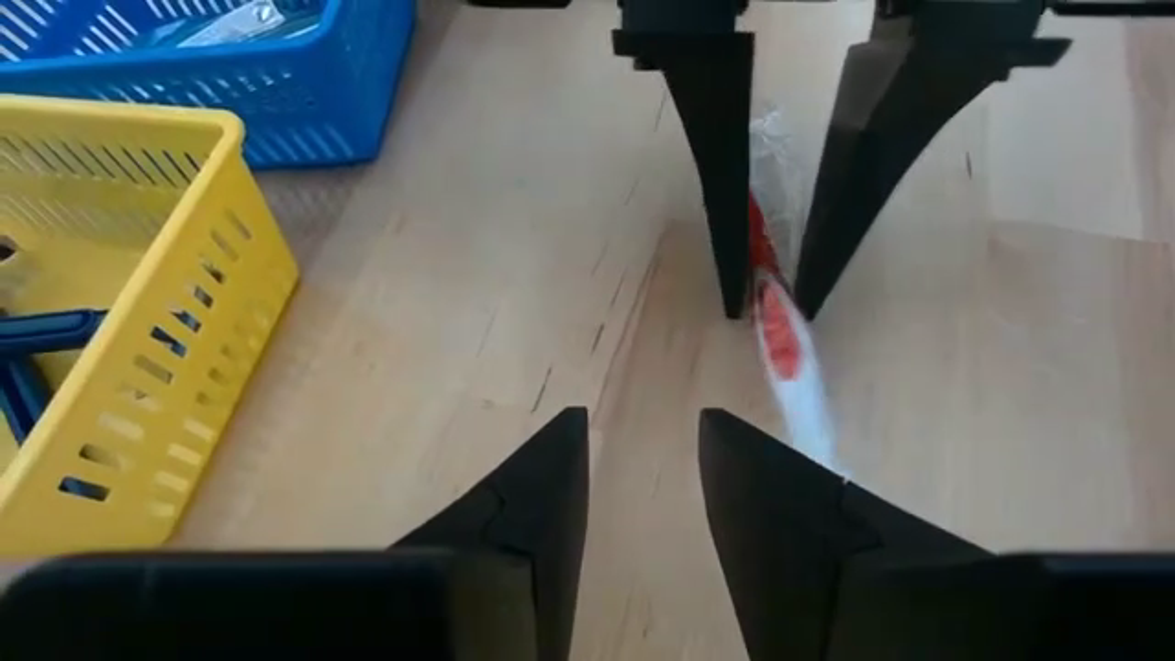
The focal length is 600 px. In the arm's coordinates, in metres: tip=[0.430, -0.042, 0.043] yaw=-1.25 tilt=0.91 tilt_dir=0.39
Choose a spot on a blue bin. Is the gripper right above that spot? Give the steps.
Blue bin: at (307, 85)
Spot straight below the gripper: (650, 510)
Gap right in the picture ~ -0.094 m
Gap up in the picture ~ 0.113 m
Picture right, in the arm's axes = (cos(yaw), sin(yaw)) = (cos(-1.25), sin(-1.25)) = (0.315, -0.949)
Picture up, in the arm's axes = (-sin(yaw), cos(yaw)) = (0.949, 0.315)
Move = gap right * picture right + gap up * picture up = -0.094 * (0.315, -0.949) + 0.113 * (0.949, 0.315) = (0.078, 0.125) m
Goal = tip + move = (0.430, -0.042) + (0.078, 0.125) = (0.508, 0.083) m
Length of the move = sqrt(0.078**2 + 0.125**2) = 0.147 m
Lined up (within 0.02 m)? 0.147 >= 0.02, so no
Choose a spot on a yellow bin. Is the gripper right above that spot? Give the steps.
Yellow bin: at (92, 228)
Spot straight below the gripper: (650, 510)
Gap right in the picture ~ -0.182 m
Gap up in the picture ~ 0.094 m
Picture right, in the arm's axes = (cos(yaw), sin(yaw)) = (cos(-1.25), sin(-1.25)) = (0.315, -0.949)
Picture up, in the arm's axes = (-sin(yaw), cos(yaw)) = (0.949, 0.315)
Move = gap right * picture right + gap up * picture up = -0.182 * (0.315, -0.949) + 0.094 * (0.949, 0.315) = (0.032, 0.202) m
Goal = tip + move = (0.430, -0.042) + (0.032, 0.202) = (0.462, 0.160) m
Length of the move = sqrt(0.032**2 + 0.202**2) = 0.205 m
Lined up (within 0.02 m)? 0.205 >= 0.02, so no
